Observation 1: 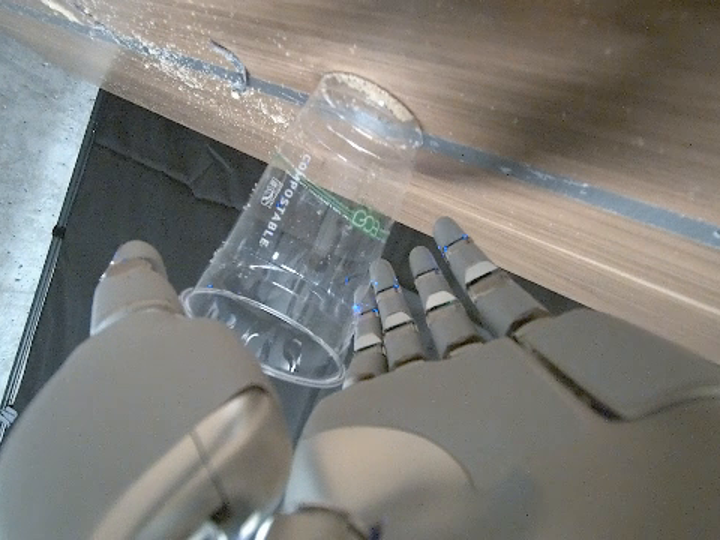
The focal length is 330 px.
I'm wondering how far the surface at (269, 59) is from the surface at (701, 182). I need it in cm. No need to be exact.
19cm
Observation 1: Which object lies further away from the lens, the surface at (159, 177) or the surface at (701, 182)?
the surface at (159, 177)
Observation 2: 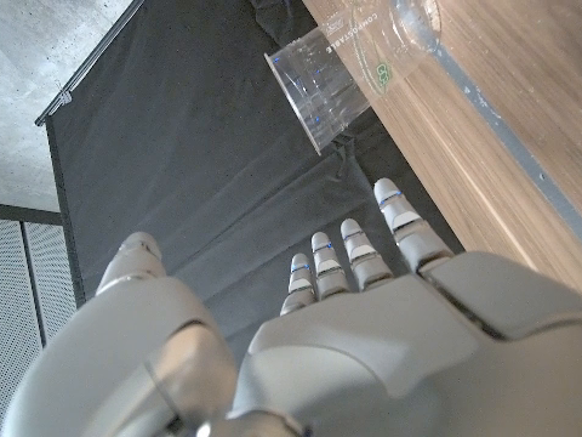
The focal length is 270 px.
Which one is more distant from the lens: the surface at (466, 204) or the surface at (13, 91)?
the surface at (13, 91)
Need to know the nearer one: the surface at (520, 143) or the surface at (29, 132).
the surface at (520, 143)
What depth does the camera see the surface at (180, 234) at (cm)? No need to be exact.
63cm
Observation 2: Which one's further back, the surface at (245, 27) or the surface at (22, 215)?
the surface at (22, 215)
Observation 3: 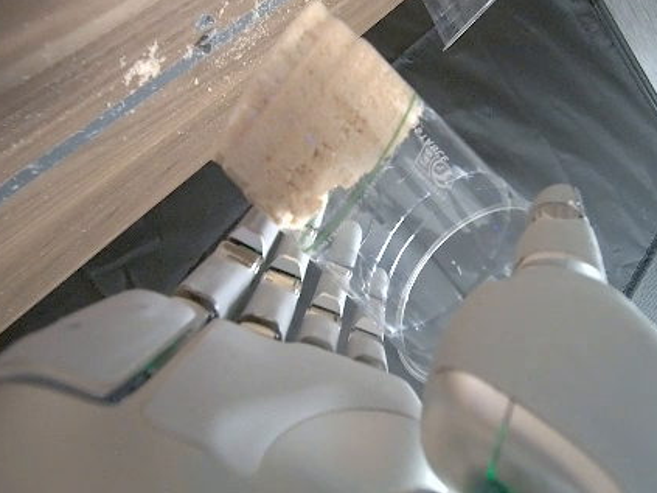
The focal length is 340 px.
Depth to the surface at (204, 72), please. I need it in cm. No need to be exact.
32cm
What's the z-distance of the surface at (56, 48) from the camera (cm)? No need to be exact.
19cm
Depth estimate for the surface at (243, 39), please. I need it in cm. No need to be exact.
32cm
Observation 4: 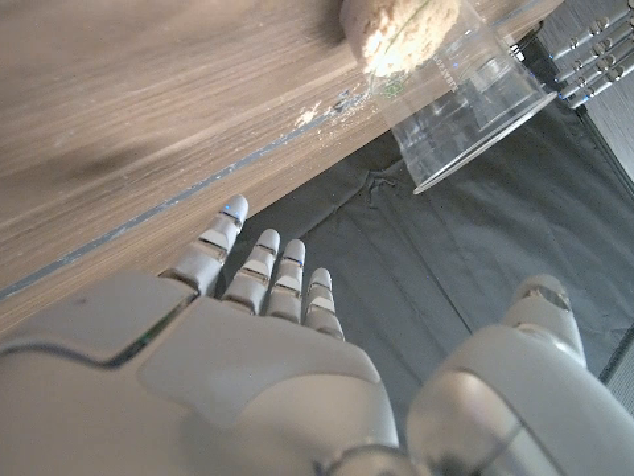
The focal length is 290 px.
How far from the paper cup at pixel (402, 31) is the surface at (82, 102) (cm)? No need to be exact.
17cm
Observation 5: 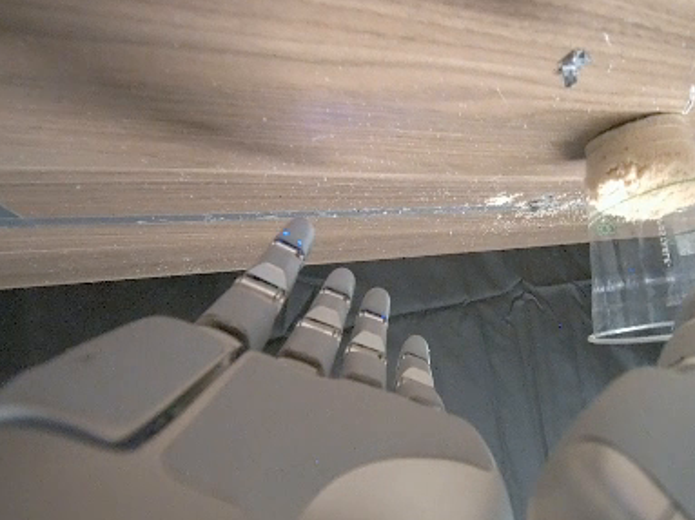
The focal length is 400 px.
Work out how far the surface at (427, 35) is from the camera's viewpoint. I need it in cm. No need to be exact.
14cm
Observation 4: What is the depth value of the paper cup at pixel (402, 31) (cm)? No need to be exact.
18cm
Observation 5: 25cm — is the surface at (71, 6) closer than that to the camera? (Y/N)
Y
